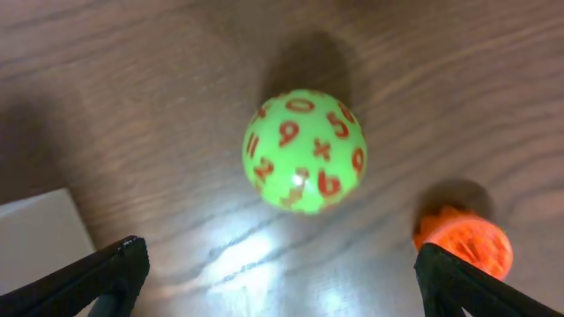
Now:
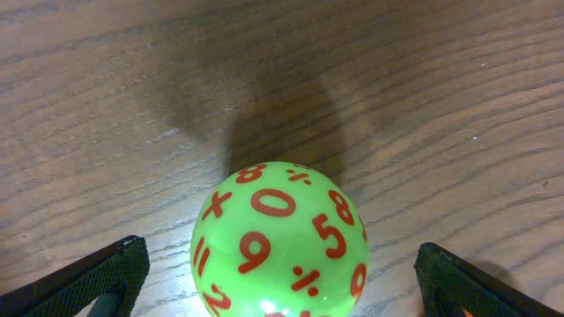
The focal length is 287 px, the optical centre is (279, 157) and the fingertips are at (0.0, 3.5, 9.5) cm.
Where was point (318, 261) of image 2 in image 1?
[329, 138]
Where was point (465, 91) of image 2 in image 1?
[442, 42]
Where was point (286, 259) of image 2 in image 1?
[309, 135]
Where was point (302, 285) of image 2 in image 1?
[320, 151]
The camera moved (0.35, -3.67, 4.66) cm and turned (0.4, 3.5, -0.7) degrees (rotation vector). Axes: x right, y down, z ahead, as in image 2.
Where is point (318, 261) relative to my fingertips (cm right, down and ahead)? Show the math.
In image 1: (329, 138)
Lens distortion: small
Without the rotation = (329, 138) rotated by (-0.4, -3.5, 0.7) degrees = (311, 141)
Shift in y = 141 − 261 = -120 px
Pixels from centre = 141 − 157 = -16 px
Depth = (focal length × move down − pixels from centre × move ahead) ÷ shift = (287 × (-3.67) − (-16) × 4.66) ÷ (-120) = (-1053.29 − (-74.56)) ÷ (-120) = -978.73 ÷ (-120) = 8.2 cm
Right of the camera = (x − centre x) × depth ÷ focal length = (318 − 279) × 8.2 ÷ 287 = 1.1 cm
Down from the camera = (y − centre y) × depth ÷ focal length = (261 − 157) × 8.2 ÷ 287 = 3.0 cm
From the fingertips = (right, down, depth) − fingertips = (1.1, 3.0, 8.2) − (0.0, 3.5, 9.5) = (1.1, -0.5, -1.3) cm
Would the fingertips close on that exact spot? maybe
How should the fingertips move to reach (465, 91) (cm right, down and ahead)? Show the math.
In image 1: (442, 42)
Lens distortion: small
Without the rotation = (442, 42) rotated by (-0.4, -3.5, 0.7) degrees = (420, 50)
Shift in x = 420 − 465 = -45 px
Pixels from centre = 420 − 279 = 141 px
Depth = (focal length × move right − pixels from centre × move ahead) ÷ shift = (287 × 0.35 − 141 × 4.66) ÷ (-45) = (100.45 − 657.06) ÷ (-45) = -556.61 ÷ (-45) = 12.4 cm
Right of the camera ≈ 8.2 cm
Down from the camera ≈ -2.9 cm
From the fingertips = (right, down, depth) − fingertips = (8.2, -2.9, 12.4) − (0.0, 3.5, 9.5) = (8.2, -6.4, 2.9) cm
Would the fingertips close on that exact spot? no
